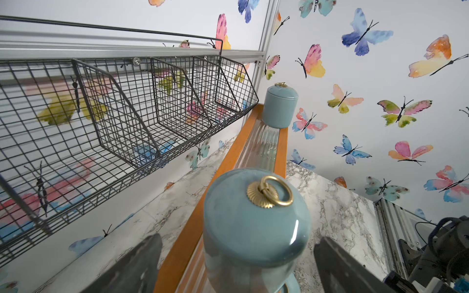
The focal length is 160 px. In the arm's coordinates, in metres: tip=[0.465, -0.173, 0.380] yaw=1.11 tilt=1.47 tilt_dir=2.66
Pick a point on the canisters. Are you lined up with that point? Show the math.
Canisters: at (256, 228)
Where the gripper would land if lowered straight down: (236, 245)
Gap right in the picture ≈ 0.011 m
Gap up in the picture ≈ 0.007 m
Picture right, in the arm's axes = (cos(yaw), sin(yaw)) = (cos(1.11), sin(1.11)) = (0.445, 0.896)
Picture up, in the arm's axes = (-sin(yaw), cos(yaw)) = (-0.896, 0.445)
Move = gap right · picture right + gap up · picture up = 0.011 · (0.445, 0.896) + 0.007 · (-0.896, 0.445) = (-0.001, 0.013) m
Goal = tip + move = (0.465, -0.173) + (-0.001, 0.013) = (0.464, -0.160) m
Distance to move = √((-0.001)² + 0.013²) = 0.013 m
Lined up (within 0.02 m)? 0.013 < 0.02, so yes
